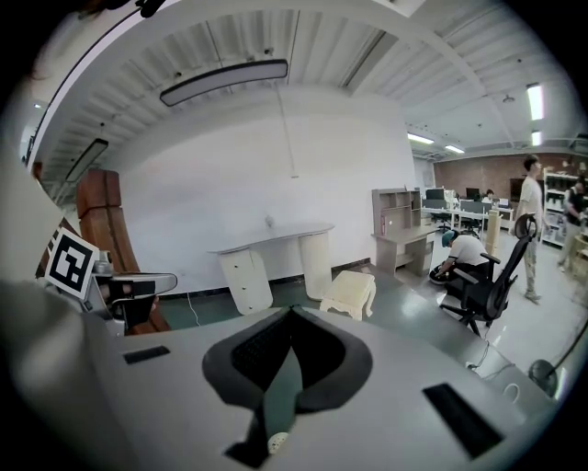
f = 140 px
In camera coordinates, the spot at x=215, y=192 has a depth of 55.2 inches.
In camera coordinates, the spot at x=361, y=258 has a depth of 71.1 inches.
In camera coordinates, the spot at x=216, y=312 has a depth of 52.0 inches.
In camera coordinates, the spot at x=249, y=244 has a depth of 40.2 inches.
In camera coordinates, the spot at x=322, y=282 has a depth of 50.2 inches.
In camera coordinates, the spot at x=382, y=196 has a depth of 64.2 inches.
